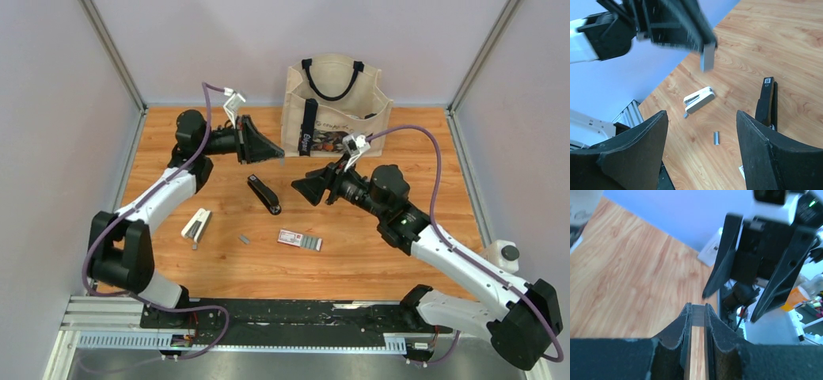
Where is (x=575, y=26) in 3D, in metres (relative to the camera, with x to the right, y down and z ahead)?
(-0.183, -0.103, 0.259)

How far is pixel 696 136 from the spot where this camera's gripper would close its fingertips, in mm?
360

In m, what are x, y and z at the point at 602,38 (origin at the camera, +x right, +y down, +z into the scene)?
(-0.146, -0.088, 0.265)

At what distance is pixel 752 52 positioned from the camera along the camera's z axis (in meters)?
0.545

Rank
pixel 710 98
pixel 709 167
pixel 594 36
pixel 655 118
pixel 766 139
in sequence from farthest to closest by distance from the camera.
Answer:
pixel 710 98 > pixel 709 167 > pixel 594 36 > pixel 655 118 > pixel 766 139

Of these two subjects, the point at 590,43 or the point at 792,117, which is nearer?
the point at 590,43

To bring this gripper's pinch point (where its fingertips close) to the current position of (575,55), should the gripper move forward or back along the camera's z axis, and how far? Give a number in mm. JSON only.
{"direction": "forward", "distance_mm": 127}

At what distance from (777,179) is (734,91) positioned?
1.475ft

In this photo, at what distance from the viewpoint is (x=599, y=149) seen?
0.227 feet

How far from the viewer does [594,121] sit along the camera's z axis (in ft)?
1.406

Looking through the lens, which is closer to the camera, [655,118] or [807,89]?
[655,118]

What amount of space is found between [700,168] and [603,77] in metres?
0.528

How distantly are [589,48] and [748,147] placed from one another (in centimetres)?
28.2

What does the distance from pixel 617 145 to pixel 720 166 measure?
37.7 cm

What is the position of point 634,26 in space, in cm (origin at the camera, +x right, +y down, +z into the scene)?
(-9.7, -10.6, 26.6)

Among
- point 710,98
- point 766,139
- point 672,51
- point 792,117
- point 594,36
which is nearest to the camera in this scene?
point 766,139

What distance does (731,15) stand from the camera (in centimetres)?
72.9

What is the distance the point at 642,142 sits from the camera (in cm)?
9.1

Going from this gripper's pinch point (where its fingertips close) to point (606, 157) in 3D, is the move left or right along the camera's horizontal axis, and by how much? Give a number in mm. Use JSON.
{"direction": "left", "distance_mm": 29}

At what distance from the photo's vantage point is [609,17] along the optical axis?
26.7cm

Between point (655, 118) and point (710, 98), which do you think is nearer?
point (655, 118)

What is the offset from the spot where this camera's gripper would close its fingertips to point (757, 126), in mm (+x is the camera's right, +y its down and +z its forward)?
(38, 2, -50)

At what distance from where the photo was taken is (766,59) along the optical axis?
500 mm

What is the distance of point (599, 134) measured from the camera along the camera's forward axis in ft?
1.392

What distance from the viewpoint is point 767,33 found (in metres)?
0.553

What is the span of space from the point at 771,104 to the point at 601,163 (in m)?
0.412

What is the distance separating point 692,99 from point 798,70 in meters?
0.310
